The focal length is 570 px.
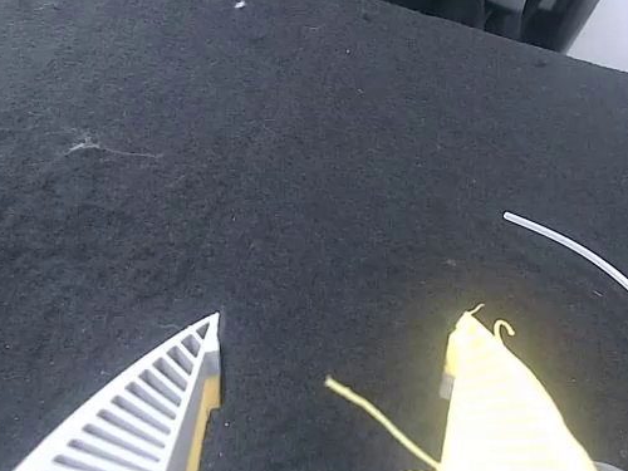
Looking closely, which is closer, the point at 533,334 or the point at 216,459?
the point at 216,459

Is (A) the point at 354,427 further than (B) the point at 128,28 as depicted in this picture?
No

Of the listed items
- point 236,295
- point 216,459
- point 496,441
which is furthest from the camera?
point 236,295

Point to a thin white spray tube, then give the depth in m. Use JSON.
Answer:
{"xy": [617, 275], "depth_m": 0.263}

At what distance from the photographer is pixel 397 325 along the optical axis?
8.98 inches

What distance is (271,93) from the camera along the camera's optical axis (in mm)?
320

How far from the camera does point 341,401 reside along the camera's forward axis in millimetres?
203

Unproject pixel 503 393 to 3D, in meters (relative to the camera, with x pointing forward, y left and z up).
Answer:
(0.105, -0.035, -0.029)

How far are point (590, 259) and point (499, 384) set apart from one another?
185 millimetres

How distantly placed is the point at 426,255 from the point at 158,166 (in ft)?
0.429

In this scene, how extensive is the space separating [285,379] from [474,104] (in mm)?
214

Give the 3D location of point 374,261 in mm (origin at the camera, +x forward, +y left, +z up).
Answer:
(249, -27, -12)

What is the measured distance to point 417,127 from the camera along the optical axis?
318mm

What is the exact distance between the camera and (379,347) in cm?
22.1

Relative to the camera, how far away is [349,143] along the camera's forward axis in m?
0.300

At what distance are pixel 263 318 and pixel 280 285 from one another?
18 mm

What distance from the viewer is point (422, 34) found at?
389mm

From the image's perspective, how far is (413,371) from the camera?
21.6 cm
